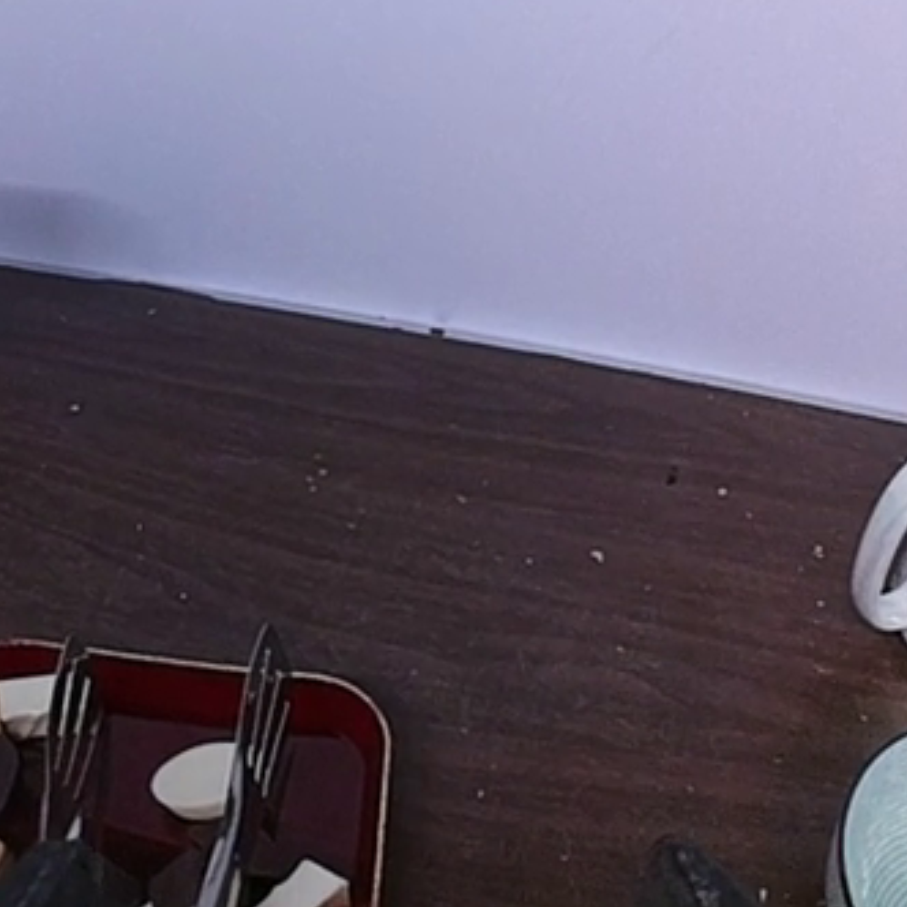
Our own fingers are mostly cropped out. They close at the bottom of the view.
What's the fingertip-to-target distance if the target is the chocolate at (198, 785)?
21.2 cm.
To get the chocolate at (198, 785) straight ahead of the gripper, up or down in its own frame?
Down.
